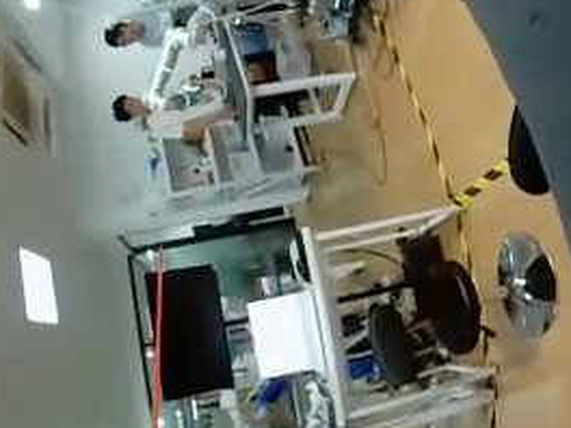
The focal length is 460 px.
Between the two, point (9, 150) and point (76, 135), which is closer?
point (9, 150)

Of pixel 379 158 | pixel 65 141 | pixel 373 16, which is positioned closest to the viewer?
pixel 373 16

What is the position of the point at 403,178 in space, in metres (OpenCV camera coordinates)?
(0.680, -0.206, 2.547)

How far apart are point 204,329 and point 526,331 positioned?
144.0 centimetres

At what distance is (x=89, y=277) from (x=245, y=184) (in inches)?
77.47

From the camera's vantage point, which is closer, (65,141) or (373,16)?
(373,16)

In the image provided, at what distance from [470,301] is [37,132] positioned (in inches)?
158.16

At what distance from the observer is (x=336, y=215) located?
4084 mm

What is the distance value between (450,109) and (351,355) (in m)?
1.72

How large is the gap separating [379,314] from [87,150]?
4160 millimetres

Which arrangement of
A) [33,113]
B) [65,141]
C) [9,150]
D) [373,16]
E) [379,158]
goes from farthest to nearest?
[65,141]
[33,113]
[9,150]
[379,158]
[373,16]

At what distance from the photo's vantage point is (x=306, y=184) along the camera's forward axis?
16.457ft

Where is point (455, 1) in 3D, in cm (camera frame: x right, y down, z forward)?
(72.1, -82.6, 158.6)

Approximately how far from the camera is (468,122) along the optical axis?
1.77 metres

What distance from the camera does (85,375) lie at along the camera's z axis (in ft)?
12.68

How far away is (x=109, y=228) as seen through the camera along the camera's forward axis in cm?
468.7

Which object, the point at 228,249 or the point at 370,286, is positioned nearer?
the point at 370,286

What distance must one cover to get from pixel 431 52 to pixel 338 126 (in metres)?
1.63

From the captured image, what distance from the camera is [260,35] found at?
17.085ft

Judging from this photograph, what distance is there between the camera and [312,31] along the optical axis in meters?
3.49

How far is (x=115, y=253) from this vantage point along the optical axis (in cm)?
551.5

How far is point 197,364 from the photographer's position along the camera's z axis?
79.89 inches

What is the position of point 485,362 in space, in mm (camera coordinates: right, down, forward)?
(956, 629, 1880)
